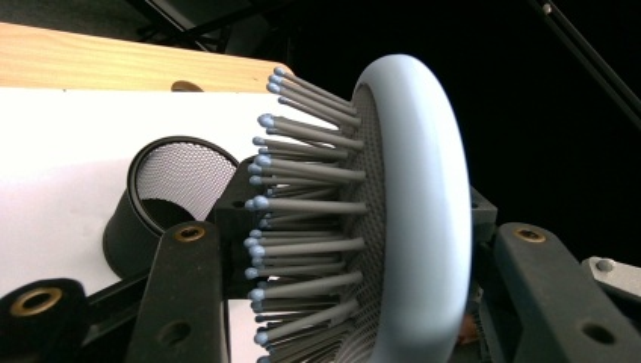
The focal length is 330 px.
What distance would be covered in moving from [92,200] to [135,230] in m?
0.096

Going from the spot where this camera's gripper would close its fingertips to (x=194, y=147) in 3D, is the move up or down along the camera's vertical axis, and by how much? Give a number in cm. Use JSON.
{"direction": "up", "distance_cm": 3.4}

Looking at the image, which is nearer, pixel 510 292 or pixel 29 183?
pixel 510 292

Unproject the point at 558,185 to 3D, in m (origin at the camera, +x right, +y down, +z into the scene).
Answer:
(0.659, 0.010, 0.900)

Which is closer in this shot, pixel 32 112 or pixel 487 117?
pixel 32 112

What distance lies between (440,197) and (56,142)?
13.02 inches

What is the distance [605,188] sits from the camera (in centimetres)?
83.3

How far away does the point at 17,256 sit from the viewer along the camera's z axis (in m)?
0.225

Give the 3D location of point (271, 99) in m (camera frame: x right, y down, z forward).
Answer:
(-0.075, -0.127, 0.506)

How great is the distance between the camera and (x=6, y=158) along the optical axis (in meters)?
0.250

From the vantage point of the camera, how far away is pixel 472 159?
1032mm

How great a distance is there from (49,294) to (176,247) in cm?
2.3

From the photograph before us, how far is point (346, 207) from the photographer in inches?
3.06

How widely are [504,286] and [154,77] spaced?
0.448 metres

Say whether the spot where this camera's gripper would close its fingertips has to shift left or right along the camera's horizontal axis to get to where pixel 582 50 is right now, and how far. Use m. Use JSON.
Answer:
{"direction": "right", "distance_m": 0.635}

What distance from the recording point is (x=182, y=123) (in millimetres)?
373

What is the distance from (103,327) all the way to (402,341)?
58mm

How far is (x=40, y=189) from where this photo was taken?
25.3 cm

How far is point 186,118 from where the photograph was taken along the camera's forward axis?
0.381 meters

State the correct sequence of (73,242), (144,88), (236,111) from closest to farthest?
(73,242) < (144,88) < (236,111)

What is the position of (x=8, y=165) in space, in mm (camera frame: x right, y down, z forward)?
(-238, -12, 248)

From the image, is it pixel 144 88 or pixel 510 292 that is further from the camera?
pixel 144 88

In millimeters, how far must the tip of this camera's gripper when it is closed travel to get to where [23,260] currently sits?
247

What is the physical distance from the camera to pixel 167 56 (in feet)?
1.459

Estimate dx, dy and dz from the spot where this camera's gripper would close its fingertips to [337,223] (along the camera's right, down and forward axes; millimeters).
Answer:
(-5, 4, -26)

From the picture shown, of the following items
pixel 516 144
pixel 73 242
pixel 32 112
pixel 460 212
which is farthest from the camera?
pixel 516 144
